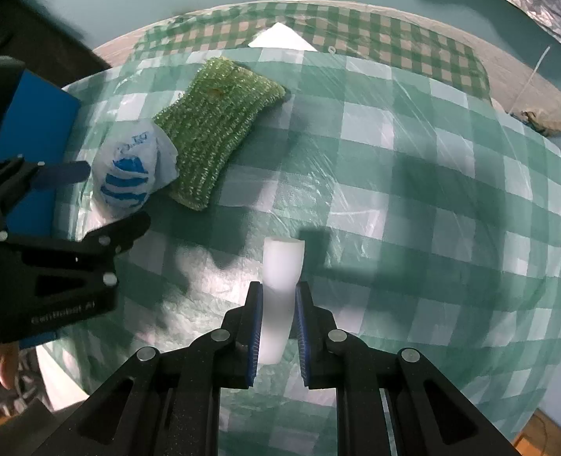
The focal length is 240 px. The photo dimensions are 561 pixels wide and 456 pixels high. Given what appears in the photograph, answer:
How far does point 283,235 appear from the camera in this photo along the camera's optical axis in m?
0.145

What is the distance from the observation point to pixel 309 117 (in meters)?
0.147

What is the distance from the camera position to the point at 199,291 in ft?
0.496

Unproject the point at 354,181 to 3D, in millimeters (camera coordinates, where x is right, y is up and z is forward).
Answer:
(45, 28, 140)

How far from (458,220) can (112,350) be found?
29.8 centimetres

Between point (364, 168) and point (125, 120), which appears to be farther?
point (125, 120)

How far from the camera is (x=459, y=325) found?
0.121 m

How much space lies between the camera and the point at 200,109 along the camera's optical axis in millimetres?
148

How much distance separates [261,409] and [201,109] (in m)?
0.217

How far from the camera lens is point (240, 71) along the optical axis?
0.481 feet

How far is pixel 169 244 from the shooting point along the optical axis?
0.514 feet

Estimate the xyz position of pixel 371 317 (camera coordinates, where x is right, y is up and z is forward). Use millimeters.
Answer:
(55, -54, 133)

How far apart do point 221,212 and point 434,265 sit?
0.462 feet

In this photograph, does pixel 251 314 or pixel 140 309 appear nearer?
pixel 251 314

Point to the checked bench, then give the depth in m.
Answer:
[444,210], 0.129 m

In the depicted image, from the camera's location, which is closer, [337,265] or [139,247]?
[337,265]

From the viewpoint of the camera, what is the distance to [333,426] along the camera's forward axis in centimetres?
12.9

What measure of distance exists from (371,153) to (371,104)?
0.037 metres
